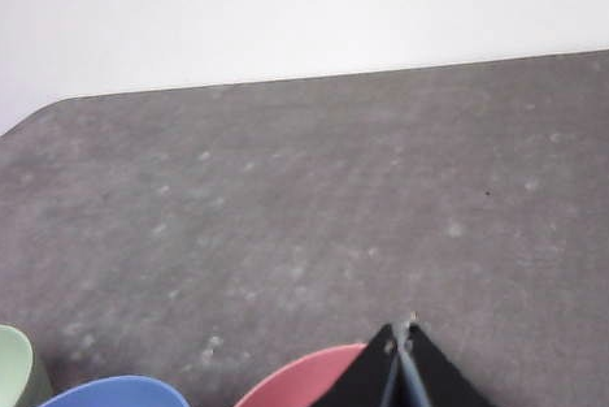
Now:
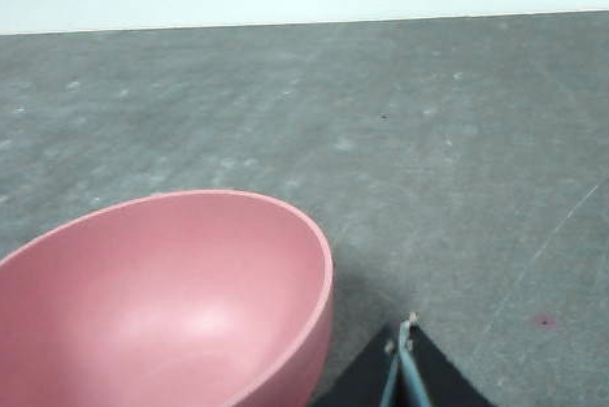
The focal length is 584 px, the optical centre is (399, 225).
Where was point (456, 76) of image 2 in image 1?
[553, 137]
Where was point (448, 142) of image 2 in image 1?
[552, 225]
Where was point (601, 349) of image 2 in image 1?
out of view
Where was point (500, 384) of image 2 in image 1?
out of view
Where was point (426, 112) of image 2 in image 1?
[528, 186]
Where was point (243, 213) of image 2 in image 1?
hidden
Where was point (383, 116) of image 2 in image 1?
[487, 192]
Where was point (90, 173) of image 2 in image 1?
[240, 264]
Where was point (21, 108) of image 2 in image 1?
[166, 186]
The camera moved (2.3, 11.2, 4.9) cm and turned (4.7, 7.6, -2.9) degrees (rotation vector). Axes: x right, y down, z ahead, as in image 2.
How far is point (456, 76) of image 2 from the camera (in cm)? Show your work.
In image 1: (553, 137)
Lens distortion: small
Without the rotation = (553, 137) rotated by (-4.7, -7.6, 2.9) degrees = (474, 193)
Parallax in y = 193 − 76 = 117 px
Pixels from centre = 193 − 225 = -32 px
Depth = (focal length × move down − pixels from centre × move ahead) ÷ parallax = (584 × 11.2 − (-32) × 4.9) ÷ 117 = (6540.8 − (-156.8)) ÷ 117 = 6697.6 ÷ 117 = 57.2 cm
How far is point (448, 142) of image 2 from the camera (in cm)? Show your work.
In image 1: (552, 225)
Lens distortion: small
Without the rotation = (552, 225) rotated by (-4.7, -7.6, 2.9) degrees = (471, 278)
Parallax in y = 278 − 142 = 136 px
Pixels from centre = 278 − 225 = 53 px
Depth = (focal length × move down − pixels from centre × move ahead) ÷ parallax = (584 × 11.2 − 53 × 4.9) ÷ 136 = (6540.8 − 259.7) ÷ 136 = 6281.1 ÷ 136 = 46.2 cm
